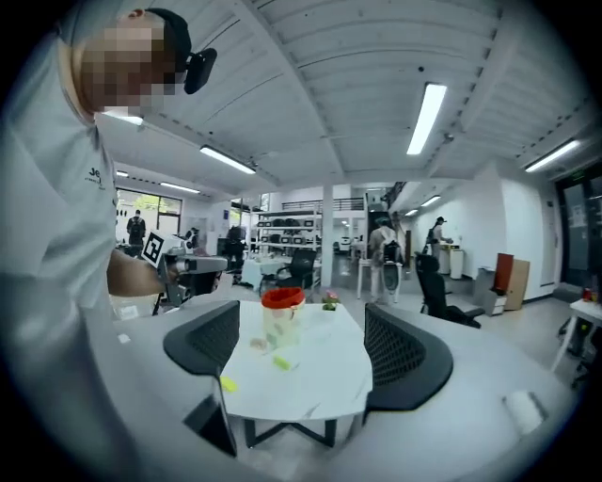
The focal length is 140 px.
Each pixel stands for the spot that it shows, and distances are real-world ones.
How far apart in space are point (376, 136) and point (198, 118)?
2793 millimetres

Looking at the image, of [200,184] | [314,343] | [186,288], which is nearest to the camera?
[186,288]

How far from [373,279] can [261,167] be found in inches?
135.02

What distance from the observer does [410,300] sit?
2293 millimetres

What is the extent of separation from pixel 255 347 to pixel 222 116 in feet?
8.48

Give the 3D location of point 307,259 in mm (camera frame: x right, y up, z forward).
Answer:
(97, -448, 2495)

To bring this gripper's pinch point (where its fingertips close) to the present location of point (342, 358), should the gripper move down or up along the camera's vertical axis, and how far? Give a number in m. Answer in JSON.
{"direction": "down", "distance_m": 0.417}

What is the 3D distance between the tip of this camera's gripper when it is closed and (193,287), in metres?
0.27

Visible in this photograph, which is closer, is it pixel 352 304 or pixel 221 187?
pixel 352 304

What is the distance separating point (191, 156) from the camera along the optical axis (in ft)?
7.88

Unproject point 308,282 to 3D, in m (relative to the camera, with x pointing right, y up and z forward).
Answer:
(0.119, -0.795, 2.243)

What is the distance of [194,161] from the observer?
2624 millimetres

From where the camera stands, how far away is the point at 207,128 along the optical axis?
173.2 cm

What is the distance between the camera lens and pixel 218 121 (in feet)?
5.38

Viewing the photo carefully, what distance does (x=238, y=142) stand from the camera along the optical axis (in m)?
2.22

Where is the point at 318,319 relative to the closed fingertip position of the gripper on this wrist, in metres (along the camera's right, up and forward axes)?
(0.099, -0.419, 0.606)

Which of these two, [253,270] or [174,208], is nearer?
[253,270]

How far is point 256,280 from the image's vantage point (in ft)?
8.65

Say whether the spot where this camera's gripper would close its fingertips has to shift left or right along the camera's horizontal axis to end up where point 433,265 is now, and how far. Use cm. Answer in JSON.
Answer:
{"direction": "right", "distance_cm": 109.8}

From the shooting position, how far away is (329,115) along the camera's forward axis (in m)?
1.62

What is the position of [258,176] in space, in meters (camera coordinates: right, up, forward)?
(-1.121, 1.486, 3.445)

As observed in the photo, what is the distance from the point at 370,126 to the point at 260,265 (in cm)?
303.0

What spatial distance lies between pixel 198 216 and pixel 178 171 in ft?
9.15

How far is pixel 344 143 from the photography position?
7.335ft

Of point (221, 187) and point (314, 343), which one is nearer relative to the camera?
point (314, 343)

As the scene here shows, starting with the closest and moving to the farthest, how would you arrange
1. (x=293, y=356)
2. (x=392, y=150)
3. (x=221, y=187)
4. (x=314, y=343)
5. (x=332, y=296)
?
(x=293, y=356)
(x=314, y=343)
(x=332, y=296)
(x=392, y=150)
(x=221, y=187)

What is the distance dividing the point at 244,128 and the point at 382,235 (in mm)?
2833
